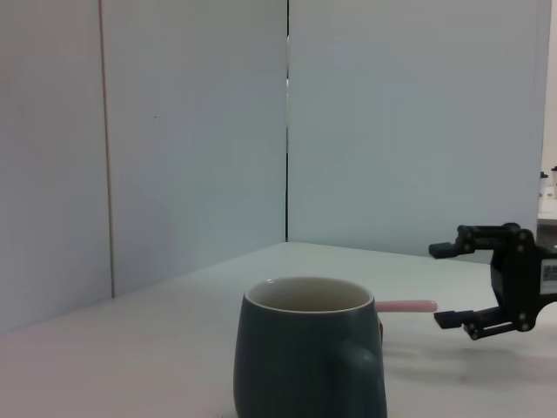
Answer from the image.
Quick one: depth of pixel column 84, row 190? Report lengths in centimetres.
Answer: 57.4 centimetres, roughly.
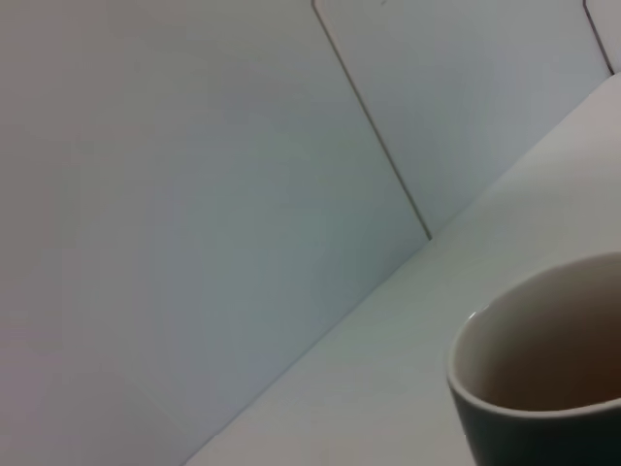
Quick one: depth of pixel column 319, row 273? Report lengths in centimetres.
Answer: 48.9 centimetres, roughly.
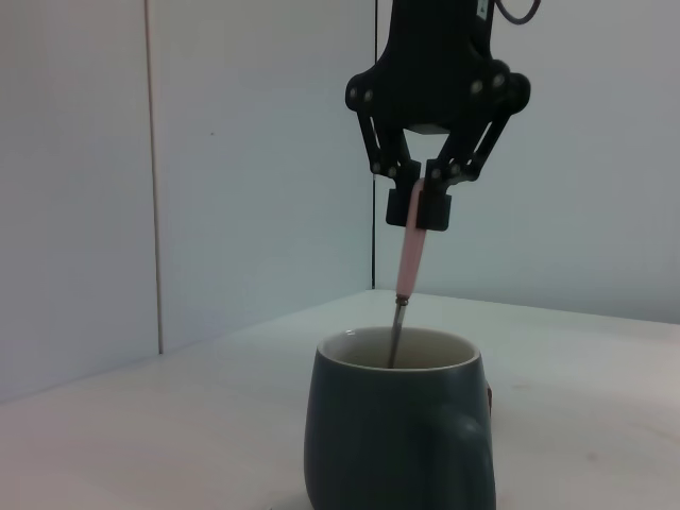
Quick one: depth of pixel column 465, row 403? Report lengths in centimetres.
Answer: 27.6 centimetres, roughly.
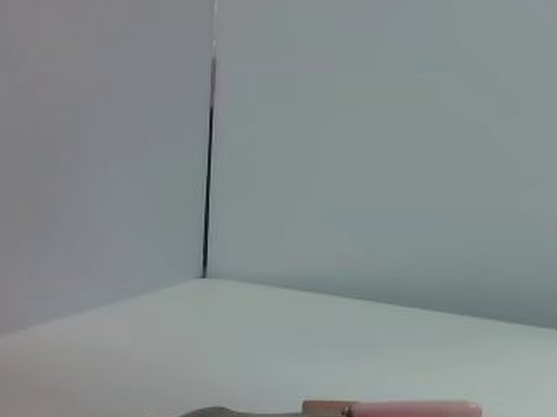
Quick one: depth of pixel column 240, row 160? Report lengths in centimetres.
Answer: 92.5 centimetres, roughly.
